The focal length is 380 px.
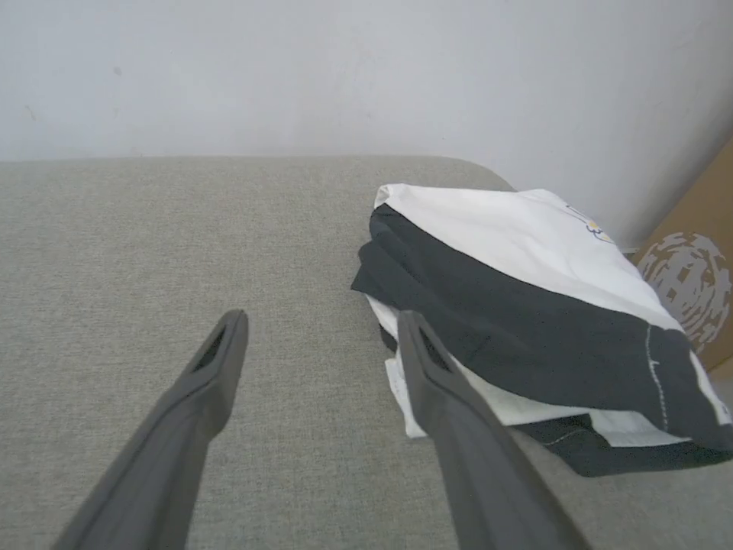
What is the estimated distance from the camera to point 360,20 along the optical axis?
17.27 inches

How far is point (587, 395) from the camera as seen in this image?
0.174 meters

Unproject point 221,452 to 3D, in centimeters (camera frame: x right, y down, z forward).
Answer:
(-6.8, 8.4, 17.1)

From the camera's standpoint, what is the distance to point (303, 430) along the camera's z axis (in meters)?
0.185

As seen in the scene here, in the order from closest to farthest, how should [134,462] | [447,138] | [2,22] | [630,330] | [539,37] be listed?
[134,462] → [630,330] → [2,22] → [539,37] → [447,138]

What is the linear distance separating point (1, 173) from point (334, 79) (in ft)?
1.249

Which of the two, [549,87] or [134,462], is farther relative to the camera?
[549,87]

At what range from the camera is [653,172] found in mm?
699

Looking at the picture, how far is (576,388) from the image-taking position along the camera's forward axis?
0.178 m

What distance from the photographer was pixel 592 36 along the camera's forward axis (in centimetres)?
50.5

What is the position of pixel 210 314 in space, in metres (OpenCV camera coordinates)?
(-0.095, 0.024, 0.220)

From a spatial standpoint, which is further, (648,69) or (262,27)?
(648,69)

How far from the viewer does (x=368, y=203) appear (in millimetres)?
338

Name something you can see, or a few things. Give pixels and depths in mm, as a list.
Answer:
- garment (527, 251): 250 mm

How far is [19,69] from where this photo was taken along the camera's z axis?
0.390m

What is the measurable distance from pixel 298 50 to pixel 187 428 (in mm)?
488

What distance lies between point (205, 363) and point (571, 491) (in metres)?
0.196

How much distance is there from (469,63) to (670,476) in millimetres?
483
